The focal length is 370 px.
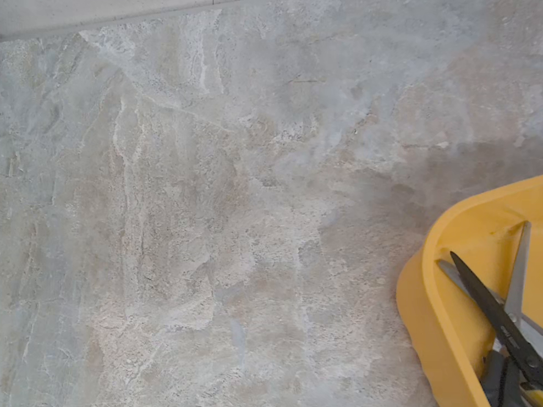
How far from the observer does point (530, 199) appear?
27.8 centimetres

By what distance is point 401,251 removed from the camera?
0.31 metres

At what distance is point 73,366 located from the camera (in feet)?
0.80

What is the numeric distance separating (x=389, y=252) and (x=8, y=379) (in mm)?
308

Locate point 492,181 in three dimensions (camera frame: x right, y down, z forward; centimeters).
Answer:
(15.8, -1.1, 34.5)

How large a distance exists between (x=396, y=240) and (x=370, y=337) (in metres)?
0.07

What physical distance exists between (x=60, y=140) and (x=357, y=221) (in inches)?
10.69

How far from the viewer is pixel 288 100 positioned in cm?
36.1

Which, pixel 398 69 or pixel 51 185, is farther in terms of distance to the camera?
pixel 398 69

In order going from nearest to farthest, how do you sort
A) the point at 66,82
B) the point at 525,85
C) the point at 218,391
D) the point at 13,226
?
the point at 218,391 → the point at 13,226 → the point at 66,82 → the point at 525,85

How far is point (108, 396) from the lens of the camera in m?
0.24

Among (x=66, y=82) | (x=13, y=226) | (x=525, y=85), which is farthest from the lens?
(x=525, y=85)

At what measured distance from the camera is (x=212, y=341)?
0.876ft

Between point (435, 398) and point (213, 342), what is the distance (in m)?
0.15

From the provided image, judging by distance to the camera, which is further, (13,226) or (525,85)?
(525,85)

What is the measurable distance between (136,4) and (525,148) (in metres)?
0.37

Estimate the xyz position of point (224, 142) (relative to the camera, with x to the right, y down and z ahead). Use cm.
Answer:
(-4.5, -4.9, 33.7)

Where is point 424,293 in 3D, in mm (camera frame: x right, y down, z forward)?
(81, 50, 237)

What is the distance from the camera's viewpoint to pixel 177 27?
0.39 metres

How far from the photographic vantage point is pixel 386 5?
0.41 meters

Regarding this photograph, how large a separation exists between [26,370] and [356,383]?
24.5 centimetres

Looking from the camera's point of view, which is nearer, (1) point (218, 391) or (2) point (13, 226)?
(1) point (218, 391)

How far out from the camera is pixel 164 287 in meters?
0.28
